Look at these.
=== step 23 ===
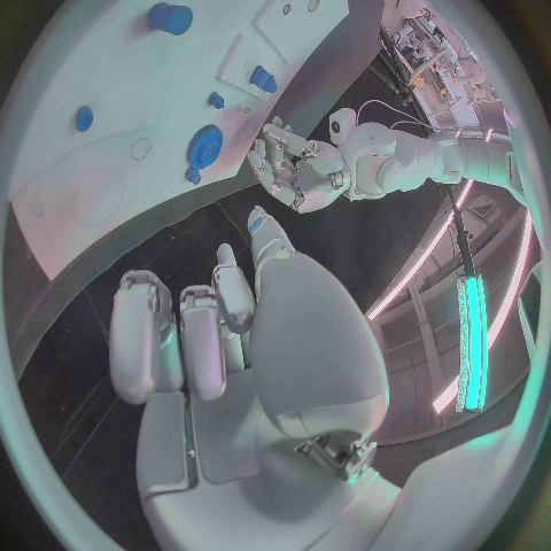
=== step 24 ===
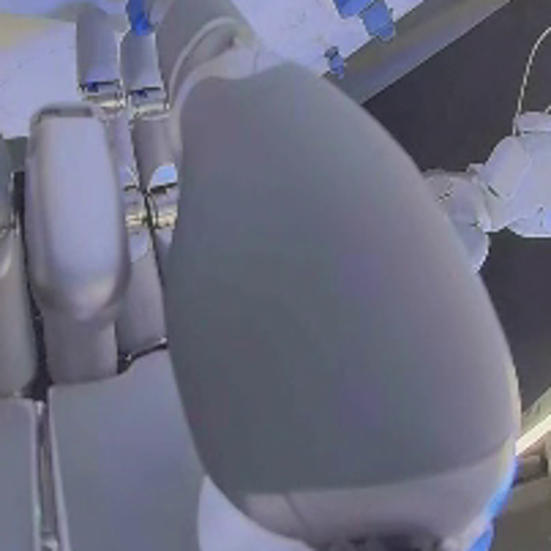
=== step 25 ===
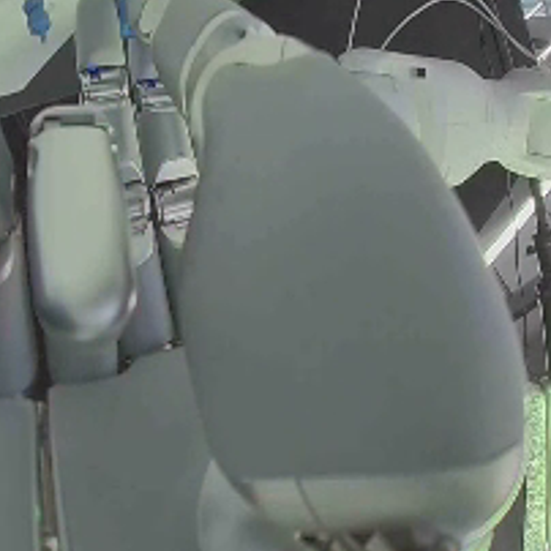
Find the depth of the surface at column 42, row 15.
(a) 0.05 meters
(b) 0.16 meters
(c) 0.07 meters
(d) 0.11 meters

b

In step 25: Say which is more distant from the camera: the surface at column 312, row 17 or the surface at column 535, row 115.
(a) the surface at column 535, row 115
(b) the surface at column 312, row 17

b

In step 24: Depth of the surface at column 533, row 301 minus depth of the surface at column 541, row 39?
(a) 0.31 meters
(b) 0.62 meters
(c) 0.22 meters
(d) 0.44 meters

a

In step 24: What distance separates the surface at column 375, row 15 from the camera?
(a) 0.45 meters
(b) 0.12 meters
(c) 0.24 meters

c

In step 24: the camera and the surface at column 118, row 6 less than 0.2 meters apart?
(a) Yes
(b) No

a

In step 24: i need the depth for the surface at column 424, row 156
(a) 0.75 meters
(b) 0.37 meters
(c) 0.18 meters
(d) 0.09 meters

a

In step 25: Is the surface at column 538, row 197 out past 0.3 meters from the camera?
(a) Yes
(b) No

a

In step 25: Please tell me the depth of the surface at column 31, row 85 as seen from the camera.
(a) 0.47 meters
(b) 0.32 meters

b

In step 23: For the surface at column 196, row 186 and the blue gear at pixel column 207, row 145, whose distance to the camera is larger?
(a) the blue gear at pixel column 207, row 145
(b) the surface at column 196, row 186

b

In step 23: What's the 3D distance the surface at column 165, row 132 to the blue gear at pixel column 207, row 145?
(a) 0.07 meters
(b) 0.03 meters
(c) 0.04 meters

a

